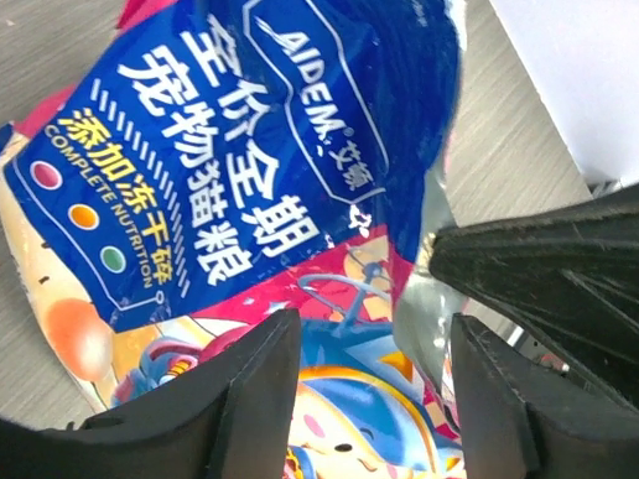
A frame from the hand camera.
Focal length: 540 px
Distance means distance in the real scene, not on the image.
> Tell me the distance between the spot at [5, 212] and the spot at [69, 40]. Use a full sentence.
The actual distance between the spot at [5, 212] and the spot at [69, 40] is close to 18.5 centimetres.
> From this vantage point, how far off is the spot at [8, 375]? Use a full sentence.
The range from the camera to the spot at [8, 375] is 34.6 centimetres.
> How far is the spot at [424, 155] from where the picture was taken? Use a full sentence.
In camera coordinates, the spot at [424, 155] has a depth of 13.1 centimetres.
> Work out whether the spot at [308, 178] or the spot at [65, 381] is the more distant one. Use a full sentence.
In this photo, of the spot at [308, 178] and the spot at [65, 381], the more distant one is the spot at [65, 381].
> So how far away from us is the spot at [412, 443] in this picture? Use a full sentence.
The picture puts the spot at [412, 443] at a depth of 19.3 centimetres.
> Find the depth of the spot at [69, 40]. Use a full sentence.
In this image, the depth of the spot at [69, 40] is roughly 37.0 centimetres.
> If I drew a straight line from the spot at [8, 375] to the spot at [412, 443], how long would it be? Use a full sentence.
distance from the spot at [8, 375] to the spot at [412, 443] is roughly 27.1 centimetres
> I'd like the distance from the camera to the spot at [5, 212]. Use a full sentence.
The camera sees the spot at [5, 212] at a depth of 23.2 centimetres.
